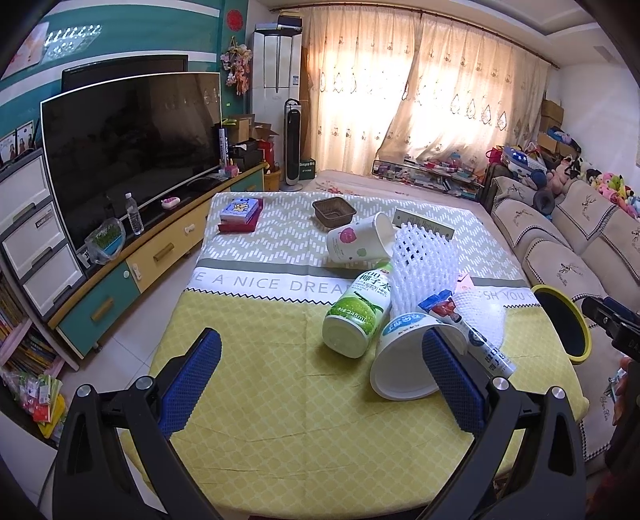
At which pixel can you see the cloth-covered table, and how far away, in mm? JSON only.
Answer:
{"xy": [256, 384], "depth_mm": 217}

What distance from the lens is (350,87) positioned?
2250 mm

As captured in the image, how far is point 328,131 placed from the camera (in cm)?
261.8

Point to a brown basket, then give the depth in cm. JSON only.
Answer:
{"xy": [335, 212], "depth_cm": 46.6}

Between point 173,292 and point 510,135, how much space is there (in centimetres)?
358.0

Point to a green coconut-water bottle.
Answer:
(358,311)

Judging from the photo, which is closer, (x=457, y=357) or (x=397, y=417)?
(x=457, y=357)

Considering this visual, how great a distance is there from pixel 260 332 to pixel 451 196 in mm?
2542

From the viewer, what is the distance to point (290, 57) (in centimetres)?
184.7

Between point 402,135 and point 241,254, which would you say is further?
point 402,135

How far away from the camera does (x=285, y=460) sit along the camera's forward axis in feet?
0.521

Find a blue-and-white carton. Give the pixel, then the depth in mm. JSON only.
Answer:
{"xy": [468, 332], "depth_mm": 185}

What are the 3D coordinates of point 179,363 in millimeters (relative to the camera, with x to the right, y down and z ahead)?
(-52, 38, 77)

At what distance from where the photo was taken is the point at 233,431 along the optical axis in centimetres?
17.5

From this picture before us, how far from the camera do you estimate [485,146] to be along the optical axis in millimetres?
2151

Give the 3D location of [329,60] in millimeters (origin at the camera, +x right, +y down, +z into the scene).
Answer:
(129, -2307, 2084)

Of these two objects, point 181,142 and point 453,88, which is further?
point 453,88

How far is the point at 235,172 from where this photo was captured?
1.745 m

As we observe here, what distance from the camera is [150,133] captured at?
1.130 meters

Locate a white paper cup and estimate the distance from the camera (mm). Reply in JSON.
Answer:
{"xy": [404, 360], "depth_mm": 191}

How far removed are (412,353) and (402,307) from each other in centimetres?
6.5

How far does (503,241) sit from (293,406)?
2.031 metres
